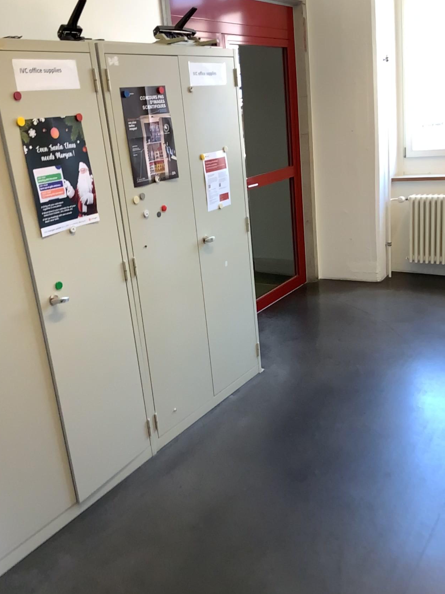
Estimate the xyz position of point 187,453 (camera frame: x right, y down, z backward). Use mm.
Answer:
(-173, 764, -2757)

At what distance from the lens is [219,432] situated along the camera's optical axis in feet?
9.57

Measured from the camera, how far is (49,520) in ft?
7.62

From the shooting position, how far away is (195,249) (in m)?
2.95

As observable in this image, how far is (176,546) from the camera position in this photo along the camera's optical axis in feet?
7.13

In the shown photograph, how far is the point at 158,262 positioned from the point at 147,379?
0.57m

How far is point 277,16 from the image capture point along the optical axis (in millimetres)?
4365

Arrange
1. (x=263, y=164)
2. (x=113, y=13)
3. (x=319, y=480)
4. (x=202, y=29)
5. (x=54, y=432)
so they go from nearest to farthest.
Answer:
(x=54, y=432) < (x=319, y=480) < (x=113, y=13) < (x=202, y=29) < (x=263, y=164)

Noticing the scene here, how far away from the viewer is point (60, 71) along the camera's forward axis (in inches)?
82.7

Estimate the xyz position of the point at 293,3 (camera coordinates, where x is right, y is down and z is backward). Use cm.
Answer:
(56, -234, -441)

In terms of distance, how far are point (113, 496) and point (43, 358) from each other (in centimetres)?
73

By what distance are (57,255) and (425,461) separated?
1.82 meters

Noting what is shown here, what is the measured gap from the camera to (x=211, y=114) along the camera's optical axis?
2928 millimetres

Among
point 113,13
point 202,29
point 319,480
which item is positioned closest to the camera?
point 319,480

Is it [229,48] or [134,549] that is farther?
[229,48]

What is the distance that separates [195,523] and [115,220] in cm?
130

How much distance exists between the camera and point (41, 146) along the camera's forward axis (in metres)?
2.06

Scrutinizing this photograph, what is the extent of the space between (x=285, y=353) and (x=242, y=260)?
2.76 feet

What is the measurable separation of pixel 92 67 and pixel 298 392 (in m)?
2.04

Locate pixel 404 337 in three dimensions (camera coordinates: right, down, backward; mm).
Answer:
(1246, 275, -3867)

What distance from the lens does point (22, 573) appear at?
2.11 meters

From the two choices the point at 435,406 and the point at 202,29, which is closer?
the point at 435,406

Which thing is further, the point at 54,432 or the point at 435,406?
the point at 435,406
